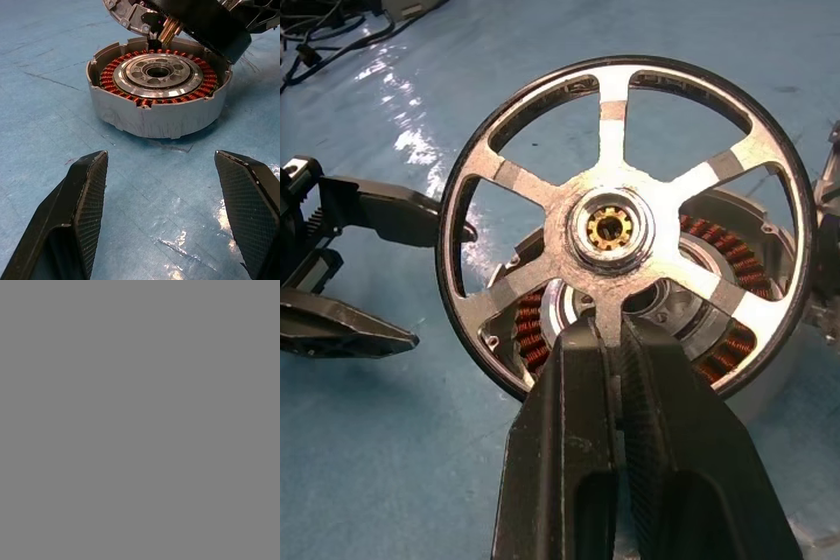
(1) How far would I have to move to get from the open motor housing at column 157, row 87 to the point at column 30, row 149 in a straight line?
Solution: 3.5 in
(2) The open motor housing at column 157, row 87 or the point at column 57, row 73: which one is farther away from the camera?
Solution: the point at column 57, row 73
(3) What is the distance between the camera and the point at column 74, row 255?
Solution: 2.6 in
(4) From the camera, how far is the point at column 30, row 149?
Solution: 5.8 in
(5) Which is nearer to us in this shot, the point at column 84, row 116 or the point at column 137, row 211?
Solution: the point at column 137, row 211
